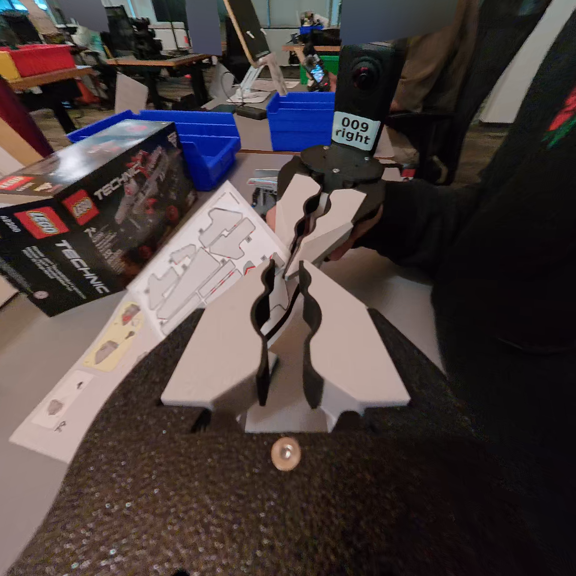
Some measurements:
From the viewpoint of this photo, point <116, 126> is 396 millimeters away.
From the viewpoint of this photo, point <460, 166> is 2235 millimeters away.
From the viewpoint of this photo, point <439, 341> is 281 millimeters away.
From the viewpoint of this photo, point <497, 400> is 189 millimeters away.
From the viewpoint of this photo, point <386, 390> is 67 millimeters away.
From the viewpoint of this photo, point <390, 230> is 299 millimeters away.
